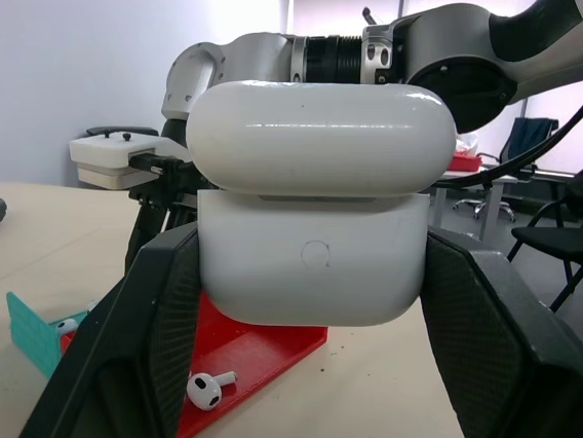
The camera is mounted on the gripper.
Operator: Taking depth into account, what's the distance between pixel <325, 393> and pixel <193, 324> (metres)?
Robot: 0.186 meters.
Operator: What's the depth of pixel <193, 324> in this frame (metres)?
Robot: 0.084 meters.
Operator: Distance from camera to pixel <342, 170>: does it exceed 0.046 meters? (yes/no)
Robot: Yes.
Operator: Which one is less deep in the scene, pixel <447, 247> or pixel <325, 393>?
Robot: Pixel <447, 247>.
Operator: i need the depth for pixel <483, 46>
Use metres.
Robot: 0.249 meters.
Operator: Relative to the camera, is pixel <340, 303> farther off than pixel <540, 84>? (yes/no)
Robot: No.
